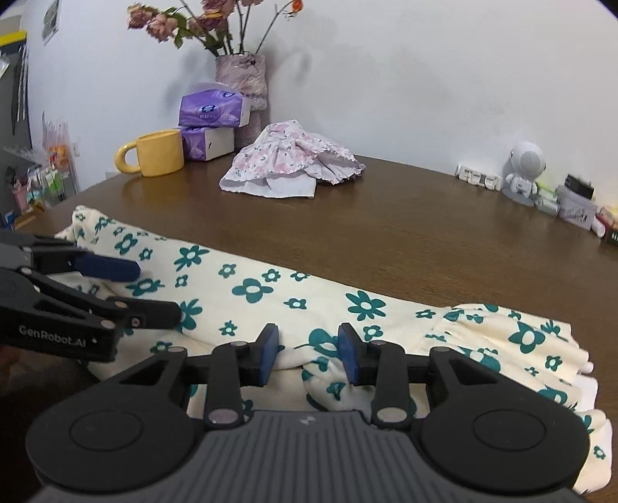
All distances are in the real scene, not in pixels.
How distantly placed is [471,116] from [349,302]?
57.9cm

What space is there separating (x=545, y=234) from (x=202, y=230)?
20.26 inches

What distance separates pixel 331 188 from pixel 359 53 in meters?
0.392

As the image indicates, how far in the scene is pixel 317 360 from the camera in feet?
0.487

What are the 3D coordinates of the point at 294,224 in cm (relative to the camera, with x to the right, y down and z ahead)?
(-1.7, -4.3, 32.5)

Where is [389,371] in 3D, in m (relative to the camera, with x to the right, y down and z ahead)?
(0.023, 0.031, 0.077)

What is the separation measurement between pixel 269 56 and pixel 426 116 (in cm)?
42.6

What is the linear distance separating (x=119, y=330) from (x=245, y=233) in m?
0.194

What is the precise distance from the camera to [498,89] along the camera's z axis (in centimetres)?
44.6

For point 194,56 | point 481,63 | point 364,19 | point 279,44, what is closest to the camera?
point 481,63

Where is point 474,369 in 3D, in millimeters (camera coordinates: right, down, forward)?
(50, 32, 72)

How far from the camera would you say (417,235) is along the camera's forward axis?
0.316 m

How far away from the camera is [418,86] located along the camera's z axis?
52.4 centimetres

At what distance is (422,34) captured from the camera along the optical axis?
45.1cm

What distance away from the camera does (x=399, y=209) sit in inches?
14.95

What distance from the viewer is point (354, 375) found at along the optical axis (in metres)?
0.095

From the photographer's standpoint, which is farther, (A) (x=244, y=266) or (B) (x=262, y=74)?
(B) (x=262, y=74)

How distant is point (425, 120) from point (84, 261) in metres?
0.665

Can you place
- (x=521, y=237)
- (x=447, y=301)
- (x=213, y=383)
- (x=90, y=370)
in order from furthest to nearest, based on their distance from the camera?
(x=521, y=237)
(x=447, y=301)
(x=90, y=370)
(x=213, y=383)

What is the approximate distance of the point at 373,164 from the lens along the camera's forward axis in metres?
0.580

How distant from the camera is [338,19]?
49.9cm

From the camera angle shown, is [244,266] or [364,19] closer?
[244,266]

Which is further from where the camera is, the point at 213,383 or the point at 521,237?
the point at 521,237
